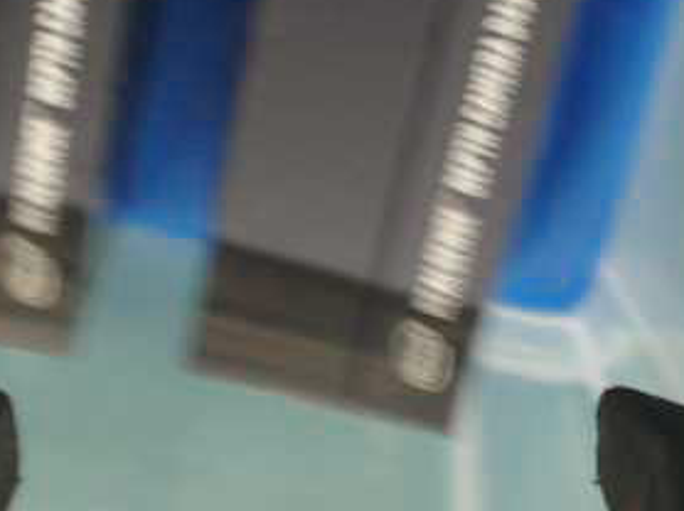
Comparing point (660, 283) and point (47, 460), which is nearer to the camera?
point (47, 460)

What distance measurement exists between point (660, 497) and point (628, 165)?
232 mm

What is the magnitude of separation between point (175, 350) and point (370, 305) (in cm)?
6.2

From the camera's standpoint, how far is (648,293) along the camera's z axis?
34.5 cm

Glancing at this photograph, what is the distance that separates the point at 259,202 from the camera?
27.9cm

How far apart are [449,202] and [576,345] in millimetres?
107

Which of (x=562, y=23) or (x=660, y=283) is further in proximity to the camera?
(x=660, y=283)

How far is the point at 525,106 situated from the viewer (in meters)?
0.27

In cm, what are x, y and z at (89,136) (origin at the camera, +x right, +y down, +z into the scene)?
(-4.3, -2.0, 27.7)

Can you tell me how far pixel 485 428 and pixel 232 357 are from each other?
0.220 ft

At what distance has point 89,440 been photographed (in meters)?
0.29

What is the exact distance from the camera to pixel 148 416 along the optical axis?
302 millimetres

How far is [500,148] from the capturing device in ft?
0.90

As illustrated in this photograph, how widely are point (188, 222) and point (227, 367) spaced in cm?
8.9

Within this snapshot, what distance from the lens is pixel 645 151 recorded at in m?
0.36

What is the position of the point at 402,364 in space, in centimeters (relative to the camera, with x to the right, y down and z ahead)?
(1.1, 2.0, 28.6)

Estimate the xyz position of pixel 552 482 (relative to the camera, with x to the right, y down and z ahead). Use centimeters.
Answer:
(4.0, 4.3, 30.4)

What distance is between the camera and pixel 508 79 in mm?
271

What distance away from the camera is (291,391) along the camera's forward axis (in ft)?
0.94

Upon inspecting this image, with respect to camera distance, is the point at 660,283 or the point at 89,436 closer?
the point at 89,436
